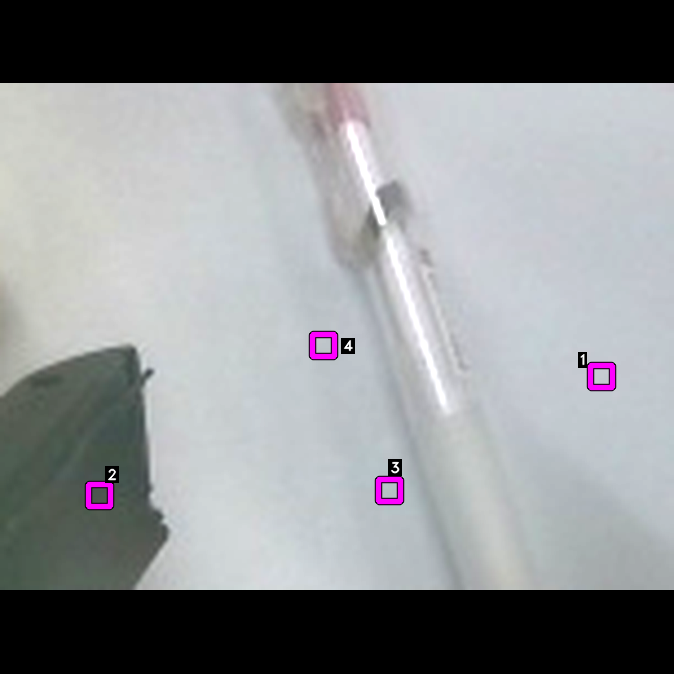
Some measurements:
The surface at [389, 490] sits 14.8 centimetres from the camera.
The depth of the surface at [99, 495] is 8.9 centimetres.
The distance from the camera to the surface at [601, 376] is 15.3 centimetres.
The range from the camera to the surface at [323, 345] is 16.0 centimetres.
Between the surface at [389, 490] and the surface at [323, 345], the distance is 2.7 centimetres.
